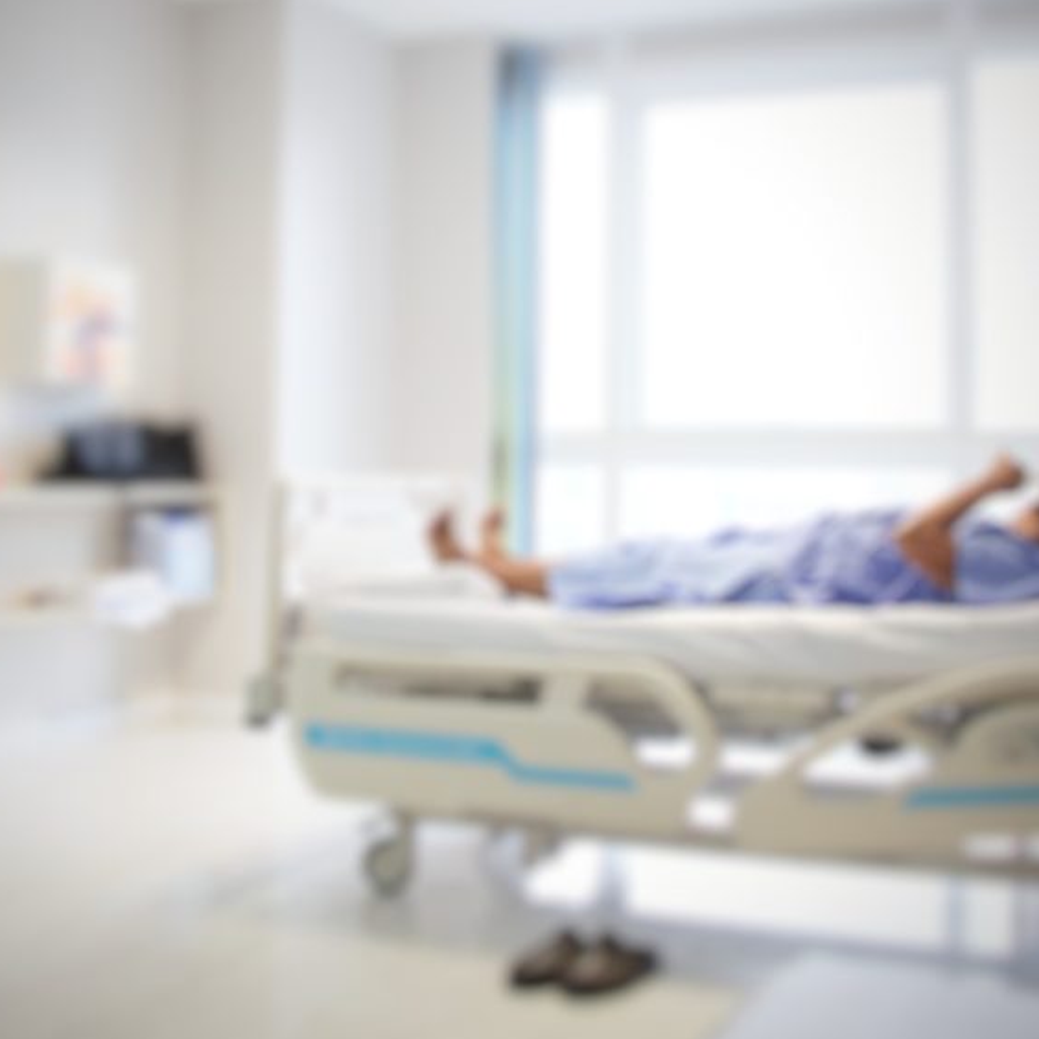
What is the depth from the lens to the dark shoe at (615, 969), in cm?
237.1
